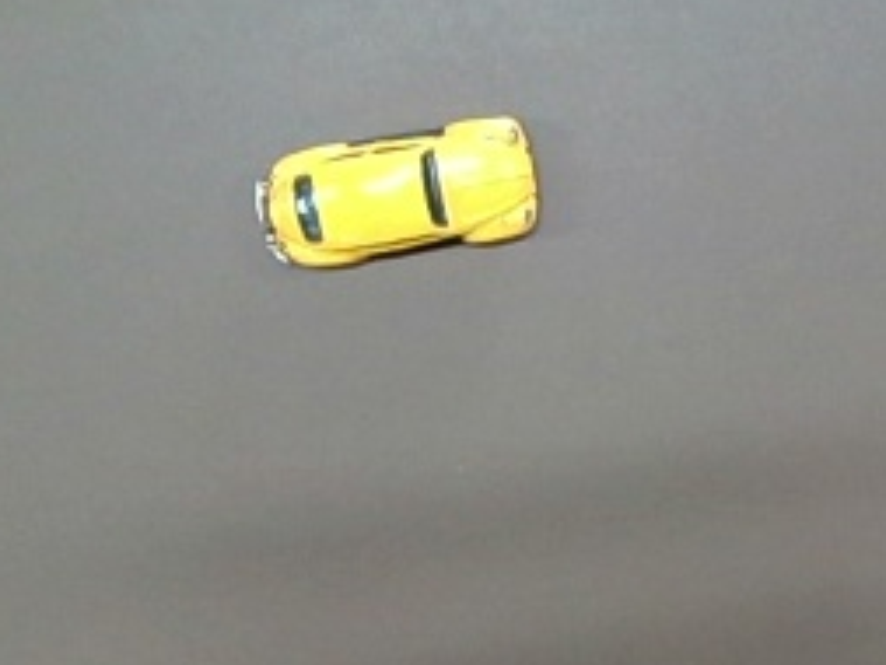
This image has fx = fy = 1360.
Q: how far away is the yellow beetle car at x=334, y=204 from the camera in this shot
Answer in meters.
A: 0.517 meters, roughly.
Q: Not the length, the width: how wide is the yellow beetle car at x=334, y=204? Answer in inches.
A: My estimate is 1.7 inches.
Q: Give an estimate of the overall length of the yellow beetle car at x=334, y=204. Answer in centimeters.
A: Roughly 11.0 centimeters.
